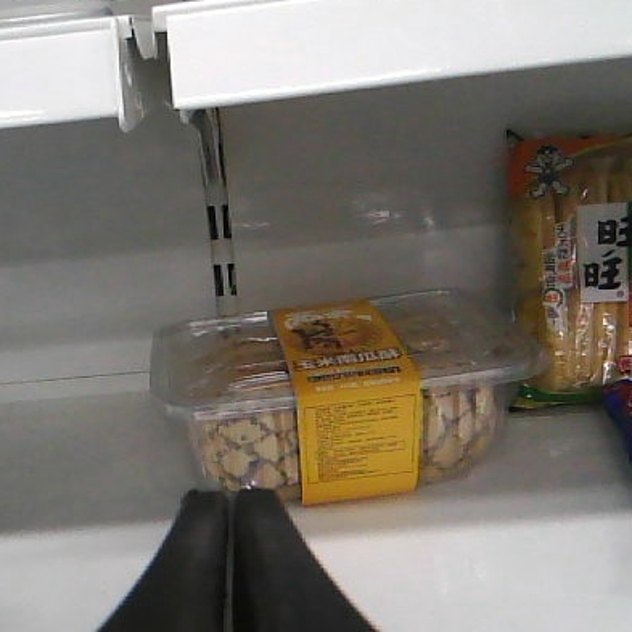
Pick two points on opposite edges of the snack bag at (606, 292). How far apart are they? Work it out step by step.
Actual size ≈ 17.6 cm
Endpoints: (600, 136), (611, 382)
Size in the image = √((611 − 600)² + (382 − 136)²) = 246 px
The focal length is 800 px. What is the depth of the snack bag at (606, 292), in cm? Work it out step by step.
Depth = focal length × actual size / size in the image = 800 × 17.6 / 246 = 57.2 cm
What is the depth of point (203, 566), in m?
0.092
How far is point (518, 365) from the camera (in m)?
0.467
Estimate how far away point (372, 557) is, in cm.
45.6
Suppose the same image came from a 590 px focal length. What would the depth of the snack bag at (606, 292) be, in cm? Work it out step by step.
Depth = focal length × actual size / size in the image = 590 × 17.6 / 246 = 42.2 cm
